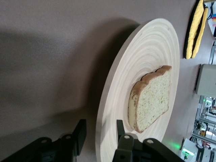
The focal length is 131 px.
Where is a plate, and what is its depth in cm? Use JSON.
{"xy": [148, 57], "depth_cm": 25.1}
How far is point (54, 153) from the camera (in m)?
0.10
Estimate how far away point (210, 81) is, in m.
0.97
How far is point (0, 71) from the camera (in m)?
0.10
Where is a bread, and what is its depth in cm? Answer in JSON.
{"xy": [152, 97], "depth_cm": 26.3}
